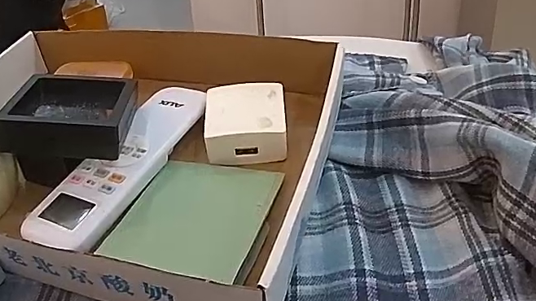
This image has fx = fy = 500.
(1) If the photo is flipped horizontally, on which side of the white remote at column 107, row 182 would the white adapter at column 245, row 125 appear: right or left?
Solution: left
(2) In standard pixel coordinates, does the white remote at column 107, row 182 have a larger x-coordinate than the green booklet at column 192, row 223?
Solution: no
